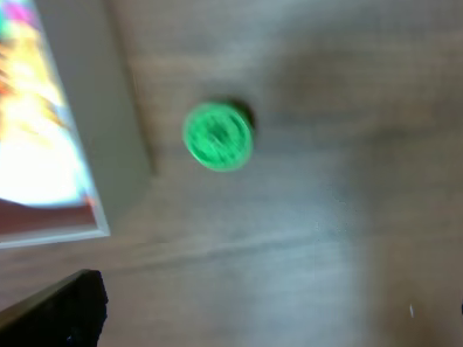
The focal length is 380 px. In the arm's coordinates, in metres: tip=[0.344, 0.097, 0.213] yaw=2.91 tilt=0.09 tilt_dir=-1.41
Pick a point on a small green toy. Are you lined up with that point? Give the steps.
Small green toy: pixel (218, 129)
Spot straight below the gripper: (289, 102)
Error right in the image ≈ -0.054 m
Error up in the image ≈ -0.017 m
Image right, in the arm's axes = (cos(yaw), sin(yaw)) = (cos(2.91), sin(2.91)) = (-0.973, 0.230)
Image up, in the arm's axes = (-sin(yaw), cos(yaw)) = (-0.230, -0.973)
Move = error right · image right + error up · image up = -0.054 · (-0.973, 0.230) + (-0.017) · (-0.230, -0.973) = (0.056, 0.004) m
Target = tip + move = (0.344, 0.097) + (0.056, 0.004) = (0.400, 0.101) m
Distance to move = √(0.056² + 0.004²) = 0.056 m
Lined up (within 0.02 m)? 0.056 ≥ 0.02, so no
